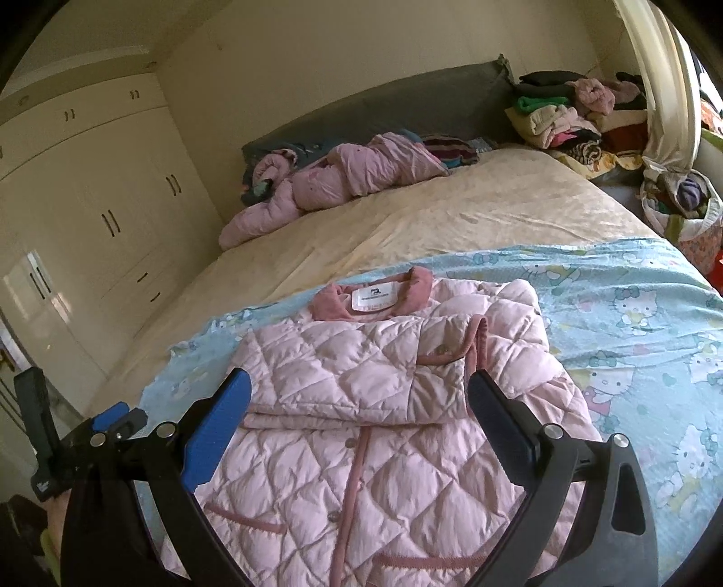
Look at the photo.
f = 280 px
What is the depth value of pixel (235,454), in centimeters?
32.5

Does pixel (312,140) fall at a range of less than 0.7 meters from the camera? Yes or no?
no

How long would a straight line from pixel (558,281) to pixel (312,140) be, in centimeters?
192.0

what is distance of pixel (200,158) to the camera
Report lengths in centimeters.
224.2

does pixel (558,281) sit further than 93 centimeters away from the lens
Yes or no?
no

